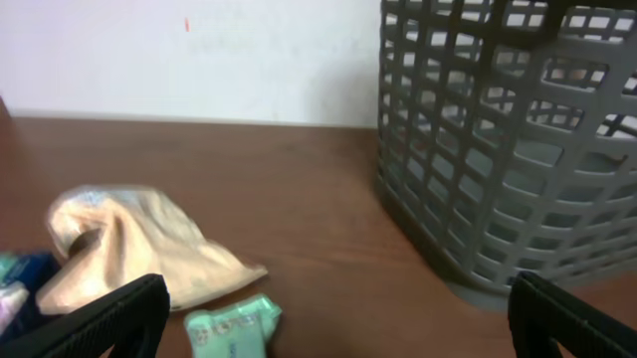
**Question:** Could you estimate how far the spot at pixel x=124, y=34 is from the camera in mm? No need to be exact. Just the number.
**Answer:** 532

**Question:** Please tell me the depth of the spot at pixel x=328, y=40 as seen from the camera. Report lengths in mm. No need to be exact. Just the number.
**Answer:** 543

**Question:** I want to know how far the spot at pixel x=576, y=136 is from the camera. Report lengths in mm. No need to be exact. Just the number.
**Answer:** 179

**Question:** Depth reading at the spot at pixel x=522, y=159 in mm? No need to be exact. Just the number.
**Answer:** 202

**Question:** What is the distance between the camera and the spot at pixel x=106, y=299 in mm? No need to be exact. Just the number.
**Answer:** 75

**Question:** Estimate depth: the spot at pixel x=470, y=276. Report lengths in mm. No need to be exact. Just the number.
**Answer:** 281

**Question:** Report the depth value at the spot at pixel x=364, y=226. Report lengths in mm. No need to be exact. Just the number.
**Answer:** 380

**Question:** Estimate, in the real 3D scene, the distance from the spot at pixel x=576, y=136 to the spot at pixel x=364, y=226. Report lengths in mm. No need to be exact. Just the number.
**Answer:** 234

